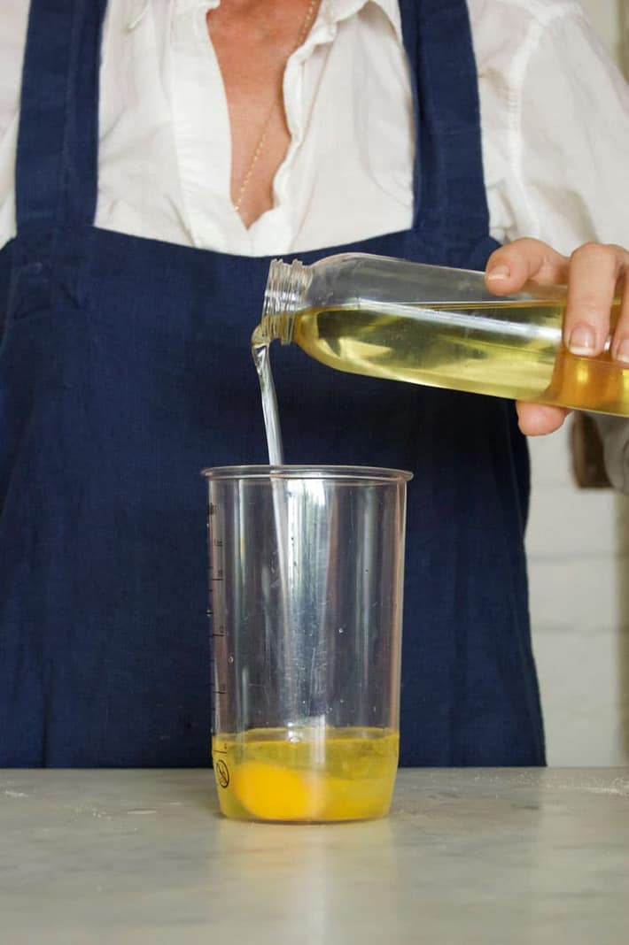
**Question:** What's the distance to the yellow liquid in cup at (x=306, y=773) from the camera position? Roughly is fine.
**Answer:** 75 cm

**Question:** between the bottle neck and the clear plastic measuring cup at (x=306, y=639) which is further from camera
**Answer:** the bottle neck

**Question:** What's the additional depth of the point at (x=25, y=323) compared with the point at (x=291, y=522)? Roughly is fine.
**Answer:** 37 cm

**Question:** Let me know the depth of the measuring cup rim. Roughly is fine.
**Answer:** 75 cm

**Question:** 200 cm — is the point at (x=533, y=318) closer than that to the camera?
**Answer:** yes

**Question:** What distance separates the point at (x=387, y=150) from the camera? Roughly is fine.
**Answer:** 115 cm

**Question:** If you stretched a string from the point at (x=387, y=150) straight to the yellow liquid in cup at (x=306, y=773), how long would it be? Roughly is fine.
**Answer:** 50 cm

